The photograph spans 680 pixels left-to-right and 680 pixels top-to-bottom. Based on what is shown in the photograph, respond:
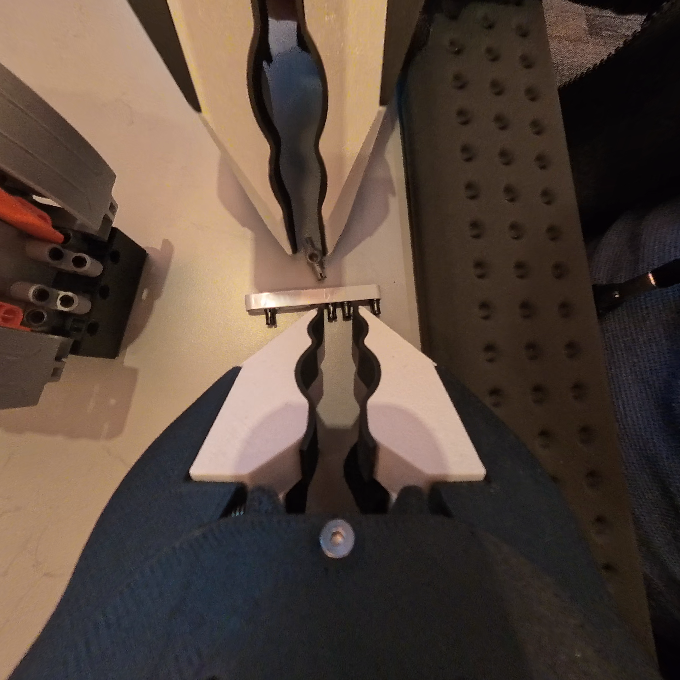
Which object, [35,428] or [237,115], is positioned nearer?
[237,115]

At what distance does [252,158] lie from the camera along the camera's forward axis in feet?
0.362

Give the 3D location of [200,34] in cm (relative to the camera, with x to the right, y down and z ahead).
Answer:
(-4.3, -9.4, 8.7)

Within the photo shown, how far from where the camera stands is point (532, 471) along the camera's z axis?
6.3cm

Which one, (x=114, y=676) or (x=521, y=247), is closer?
(x=114, y=676)

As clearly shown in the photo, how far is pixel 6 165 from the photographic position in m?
0.077

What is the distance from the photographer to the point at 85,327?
11.7 centimetres

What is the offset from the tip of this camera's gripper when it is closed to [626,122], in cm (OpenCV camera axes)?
(16.9, -11.3, 1.7)

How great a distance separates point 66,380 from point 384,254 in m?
0.172

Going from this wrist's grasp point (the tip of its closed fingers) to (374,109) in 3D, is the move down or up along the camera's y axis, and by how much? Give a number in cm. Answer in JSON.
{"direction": "up", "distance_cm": 6.5}

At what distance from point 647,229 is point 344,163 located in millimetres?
191

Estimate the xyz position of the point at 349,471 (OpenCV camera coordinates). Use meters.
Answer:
(0.005, 0.068, 0.146)

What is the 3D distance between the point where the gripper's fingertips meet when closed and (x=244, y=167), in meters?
0.076

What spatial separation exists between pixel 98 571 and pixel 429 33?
25.7cm

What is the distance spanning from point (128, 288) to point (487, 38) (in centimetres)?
24.2

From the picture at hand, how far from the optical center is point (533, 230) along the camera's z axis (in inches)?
6.12

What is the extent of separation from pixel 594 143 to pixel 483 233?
0.389 ft

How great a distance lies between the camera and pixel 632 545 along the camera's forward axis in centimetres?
13.9

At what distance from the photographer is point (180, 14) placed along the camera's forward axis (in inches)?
3.33

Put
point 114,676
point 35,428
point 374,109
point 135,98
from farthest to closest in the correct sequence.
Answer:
point 135,98
point 35,428
point 374,109
point 114,676

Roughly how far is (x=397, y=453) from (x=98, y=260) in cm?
14.1

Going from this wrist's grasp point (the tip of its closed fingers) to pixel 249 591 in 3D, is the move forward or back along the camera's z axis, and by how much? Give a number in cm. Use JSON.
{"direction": "back", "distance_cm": 10.8}

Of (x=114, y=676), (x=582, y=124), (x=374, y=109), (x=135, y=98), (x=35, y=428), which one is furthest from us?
(x=582, y=124)

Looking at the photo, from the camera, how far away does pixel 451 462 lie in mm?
65

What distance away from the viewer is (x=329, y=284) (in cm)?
15.8

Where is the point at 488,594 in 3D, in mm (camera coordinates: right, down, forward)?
(22, 38, 43)

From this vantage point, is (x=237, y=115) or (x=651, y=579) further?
(x=651, y=579)
